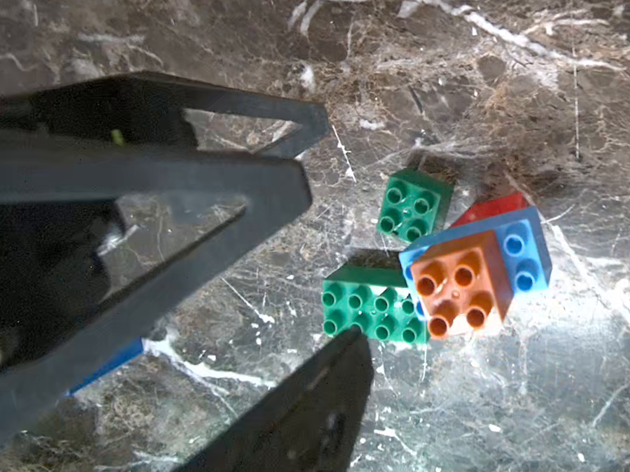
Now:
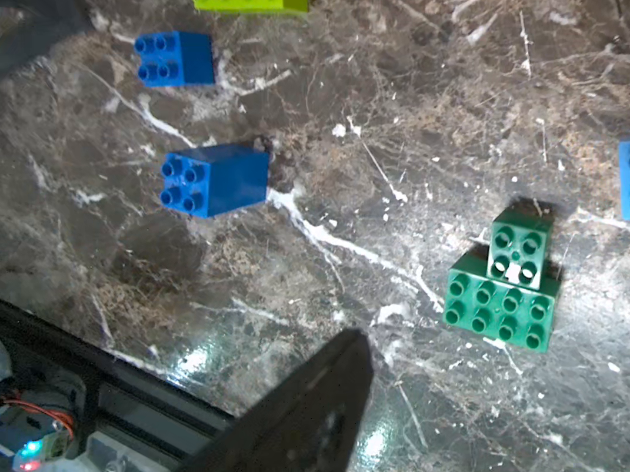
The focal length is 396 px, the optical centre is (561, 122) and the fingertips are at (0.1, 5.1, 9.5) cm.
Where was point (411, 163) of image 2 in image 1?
[269, 285]
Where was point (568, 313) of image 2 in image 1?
[442, 389]
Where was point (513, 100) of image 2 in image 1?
[346, 207]
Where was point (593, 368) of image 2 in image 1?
[477, 433]
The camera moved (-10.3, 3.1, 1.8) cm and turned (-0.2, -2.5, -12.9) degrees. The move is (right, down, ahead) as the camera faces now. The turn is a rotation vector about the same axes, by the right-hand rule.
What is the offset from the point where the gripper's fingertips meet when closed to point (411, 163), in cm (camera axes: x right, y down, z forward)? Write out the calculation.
In image 1: (269, 285)
Lens distortion: small
Without the rotation = (269, 285) rotated by (0.2, 2.5, 12.9) degrees = (268, 213)
Parallax in x = 268 - 411 = -143 px
Pixels from centre = 268 - 561 = -293 px
Depth = (focal length * move right - pixels from centre * move ahead) / parallax = (396 * (-10.3) - (-293) * 1.8) / (-143) = (-4078.8 - (-527.4)) / (-143) = -3551.4 / (-143) = 24.8 cm
Right of the camera ~ -9.4 cm
Down from the camera ~ 2.4 cm
Offset = (right, down, depth) - fingertips = (-9.4, 2.4, 24.8) - (0.1, 5.1, 9.5) = (-9.5, -2.7, 15.3) cm
Would the fingertips close on that exact spot? no
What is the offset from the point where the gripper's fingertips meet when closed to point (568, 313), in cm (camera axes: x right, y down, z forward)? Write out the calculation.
In image 1: (442, 389)
Lens distortion: small
Without the rotation = (442, 389) rotated by (0.2, 2.5, 12.9) degrees = (406, 352)
Parallax in x = 406 - 568 = -162 px
Pixels from centre = 406 - 561 = -155 px
Depth = (focal length * move right - pixels from centre * move ahead) / parallax = (396 * (-10.3) - (-155) * 1.8) / (-162) = (-4078.8 - (-279)) / (-162) = -3799.8 / (-162) = 23.5 cm
Right of the camera ~ 0.4 cm
Down from the camera ~ 10.6 cm
Offset = (right, down, depth) - fingertips = (0.4, 10.6, 23.5) - (0.1, 5.1, 9.5) = (0.3, 5.5, 14.0) cm
Would the fingertips close on that exact spot? no
